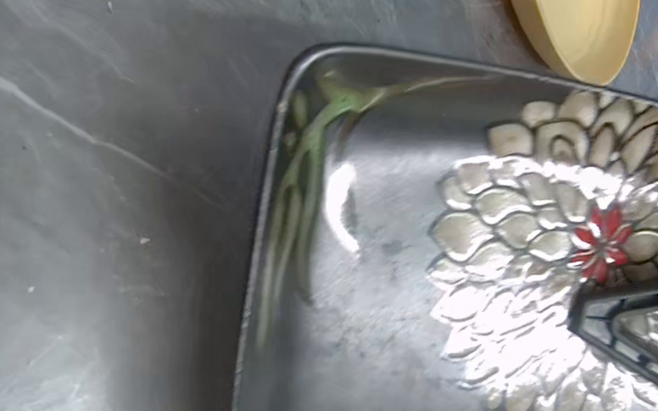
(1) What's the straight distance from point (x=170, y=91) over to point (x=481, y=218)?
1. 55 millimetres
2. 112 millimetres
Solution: 2. 112 millimetres
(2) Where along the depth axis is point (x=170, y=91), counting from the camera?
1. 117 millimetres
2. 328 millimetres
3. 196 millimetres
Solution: 3. 196 millimetres
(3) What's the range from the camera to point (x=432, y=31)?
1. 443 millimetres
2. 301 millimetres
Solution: 2. 301 millimetres
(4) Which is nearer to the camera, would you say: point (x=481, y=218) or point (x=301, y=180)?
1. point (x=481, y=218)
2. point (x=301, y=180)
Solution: 2. point (x=301, y=180)
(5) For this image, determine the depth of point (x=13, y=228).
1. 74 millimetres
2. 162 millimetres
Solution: 2. 162 millimetres
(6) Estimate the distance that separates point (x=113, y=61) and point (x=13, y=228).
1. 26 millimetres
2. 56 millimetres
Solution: 2. 56 millimetres
